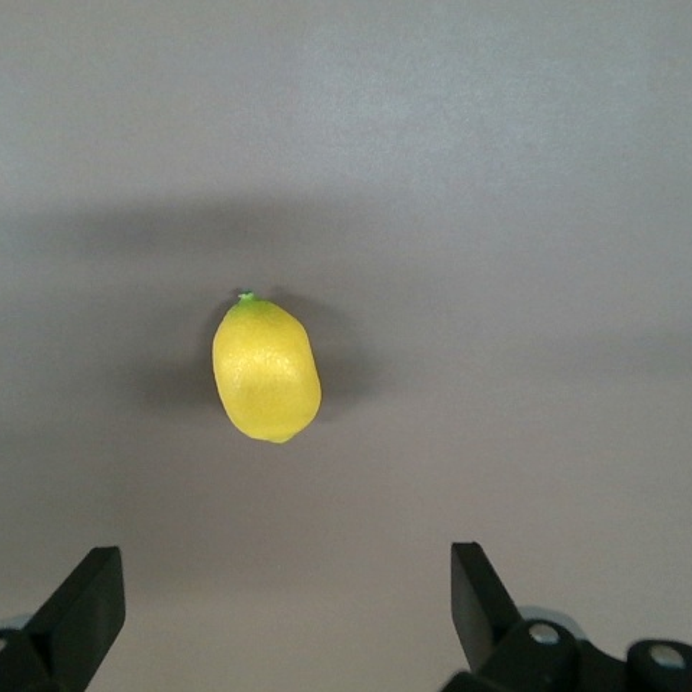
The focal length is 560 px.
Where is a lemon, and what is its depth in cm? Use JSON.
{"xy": [268, 385], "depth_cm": 31.2}
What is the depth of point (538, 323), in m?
0.36
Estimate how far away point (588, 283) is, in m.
0.35
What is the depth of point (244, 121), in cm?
32.3
